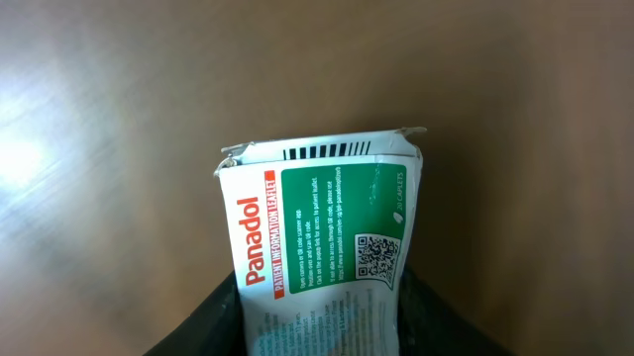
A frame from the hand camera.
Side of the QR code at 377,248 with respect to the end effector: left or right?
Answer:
Right, I think.
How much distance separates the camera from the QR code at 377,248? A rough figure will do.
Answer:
About 8 centimetres.
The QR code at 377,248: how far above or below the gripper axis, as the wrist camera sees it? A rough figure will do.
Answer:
You need 2 centimetres up.
